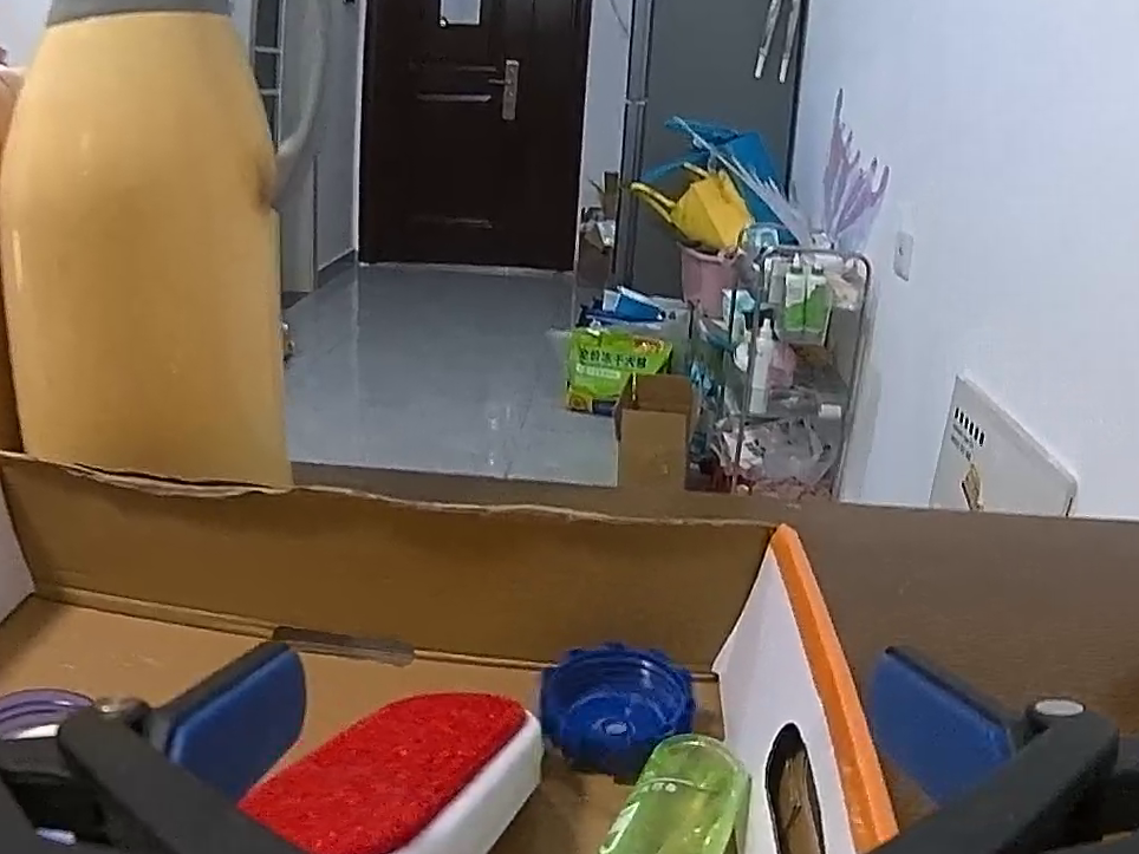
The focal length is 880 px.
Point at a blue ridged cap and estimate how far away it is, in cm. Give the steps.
Pixel: (612, 704)
Endpoints: (539, 696), (694, 727)
Span in the image = √((694 - 539)² + (727 - 696)²) = 158 px
Actual span ≈ 5.3 cm
Depth = focal length · actual span / span in the image = 880 · 5.3 / 158 = 29.5 cm
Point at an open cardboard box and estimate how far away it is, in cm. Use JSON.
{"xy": [399, 560], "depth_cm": 31.7}
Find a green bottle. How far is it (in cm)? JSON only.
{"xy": [682, 810], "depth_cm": 23.0}
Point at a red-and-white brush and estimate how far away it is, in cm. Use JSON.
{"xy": [399, 781], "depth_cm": 19.7}
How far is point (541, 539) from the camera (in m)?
0.312
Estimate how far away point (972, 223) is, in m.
1.332
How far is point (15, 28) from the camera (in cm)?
212.3
